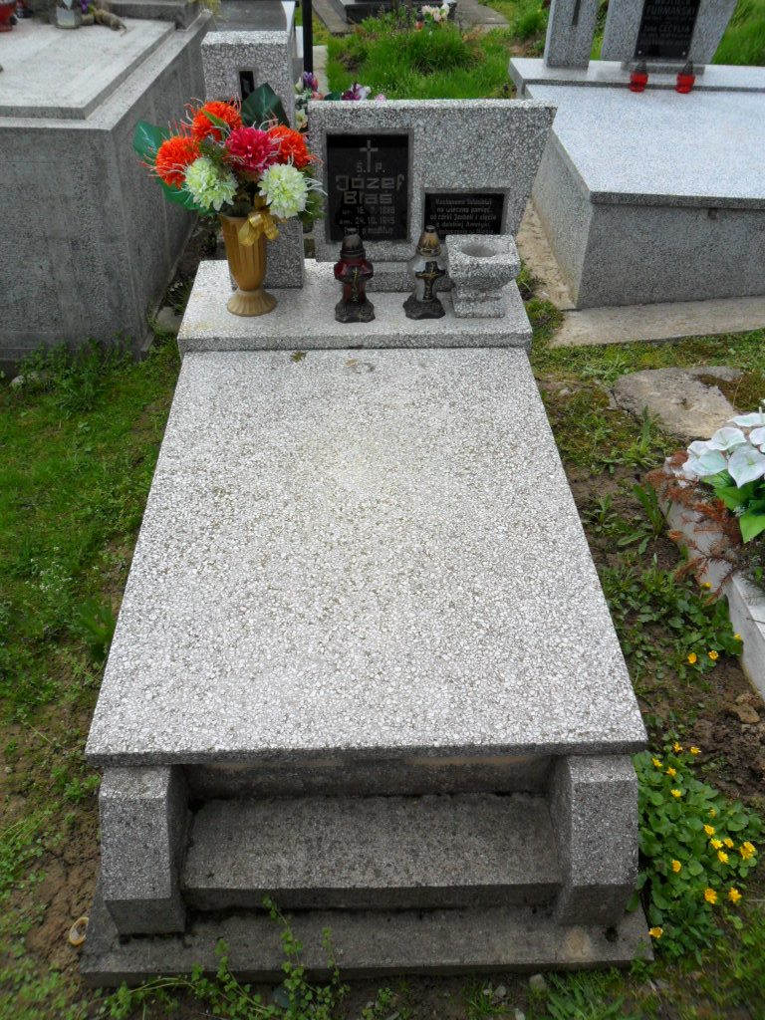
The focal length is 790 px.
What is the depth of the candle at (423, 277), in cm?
214.6
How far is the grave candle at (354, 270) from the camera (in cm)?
212.8
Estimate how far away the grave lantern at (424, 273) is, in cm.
214.6
